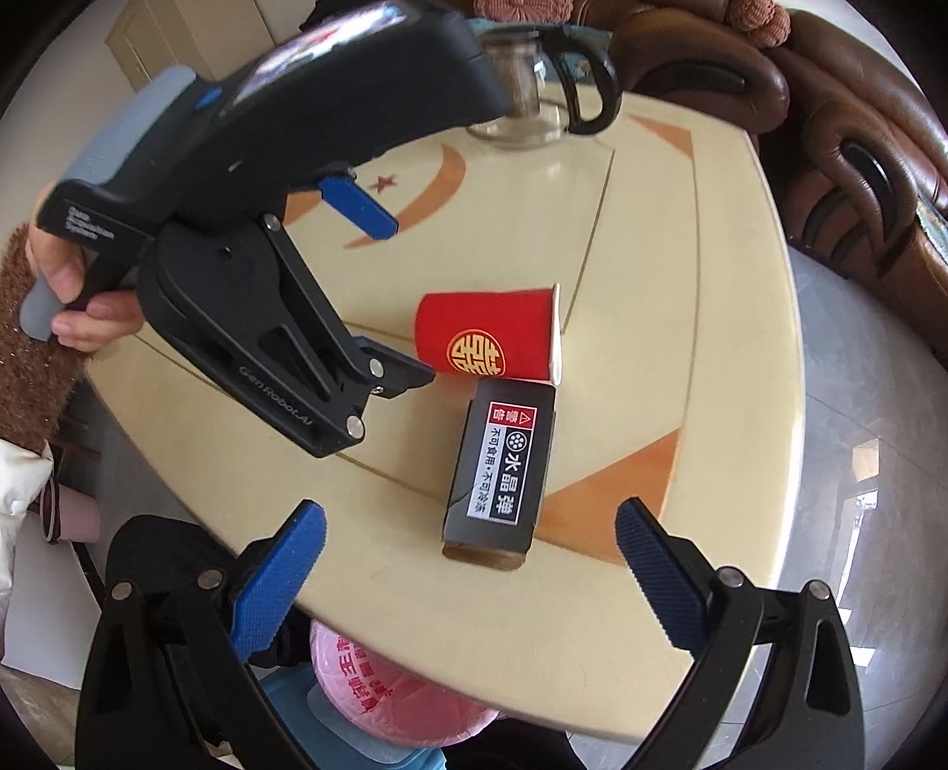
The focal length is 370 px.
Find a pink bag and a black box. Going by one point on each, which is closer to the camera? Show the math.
Pink bag: pixel (403, 709), depth: about 37.4 cm
Black box: pixel (498, 485), depth: about 19.7 cm
Depths: 19.7 < 37.4
Closer: black box
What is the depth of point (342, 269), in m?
0.318
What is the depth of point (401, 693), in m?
0.415
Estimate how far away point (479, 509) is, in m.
0.193
